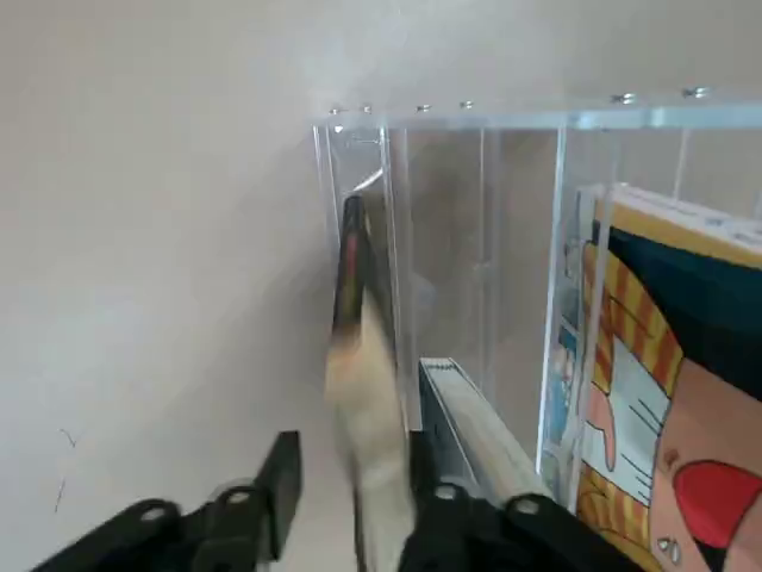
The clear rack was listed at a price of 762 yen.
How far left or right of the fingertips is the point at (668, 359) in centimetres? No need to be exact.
right: 8 cm
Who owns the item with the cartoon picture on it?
The photo can't tell me who owns it.
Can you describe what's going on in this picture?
A wrist-level view looks down past black gripper fingers at a clear plastic rack with upright slots on a pale surface. A blurry book-like item with a dark end is near the leftmost slot, another slim one stands nearby, and an item with a bold cartoon picture sits on the right.
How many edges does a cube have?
Twelve
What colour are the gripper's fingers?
Black
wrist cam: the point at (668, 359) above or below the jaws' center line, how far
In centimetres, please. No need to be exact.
up: 4 cm
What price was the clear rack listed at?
It was listed at 762 yen.
